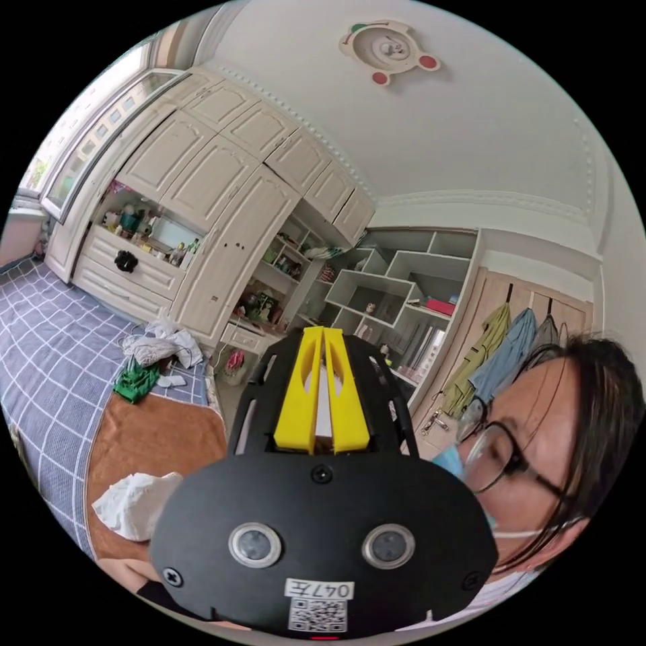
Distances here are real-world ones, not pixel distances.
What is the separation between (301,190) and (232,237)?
126.3cm

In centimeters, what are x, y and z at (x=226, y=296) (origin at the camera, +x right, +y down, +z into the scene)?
(-134.7, -43.7, 238.8)

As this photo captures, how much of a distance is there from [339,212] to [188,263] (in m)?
2.554

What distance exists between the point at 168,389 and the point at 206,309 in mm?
1219

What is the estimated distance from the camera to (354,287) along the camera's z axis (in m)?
3.806

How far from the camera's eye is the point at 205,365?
84.62 inches

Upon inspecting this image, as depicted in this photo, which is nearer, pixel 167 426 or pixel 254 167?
pixel 167 426

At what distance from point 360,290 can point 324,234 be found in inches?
51.98

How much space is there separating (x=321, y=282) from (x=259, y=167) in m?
2.441

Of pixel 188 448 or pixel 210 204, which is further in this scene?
pixel 210 204

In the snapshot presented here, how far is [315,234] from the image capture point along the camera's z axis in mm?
3589

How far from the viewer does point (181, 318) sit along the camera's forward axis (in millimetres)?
2070

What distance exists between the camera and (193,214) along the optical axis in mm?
1728

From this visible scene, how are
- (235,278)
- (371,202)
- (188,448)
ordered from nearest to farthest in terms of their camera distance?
(188,448) < (235,278) < (371,202)

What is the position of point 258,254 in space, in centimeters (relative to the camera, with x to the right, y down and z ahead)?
(-93.5, -103.9, 245.7)

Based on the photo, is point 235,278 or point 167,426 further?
point 235,278

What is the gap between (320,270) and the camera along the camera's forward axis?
152.43 inches

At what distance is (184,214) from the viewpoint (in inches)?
65.31

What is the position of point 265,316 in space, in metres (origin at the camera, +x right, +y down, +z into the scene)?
(-1.175, -0.233, 3.659)

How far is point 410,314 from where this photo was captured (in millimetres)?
2633

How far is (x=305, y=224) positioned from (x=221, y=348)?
2693 mm

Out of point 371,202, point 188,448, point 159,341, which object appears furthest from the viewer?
point 371,202

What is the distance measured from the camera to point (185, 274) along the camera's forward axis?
6.447 ft
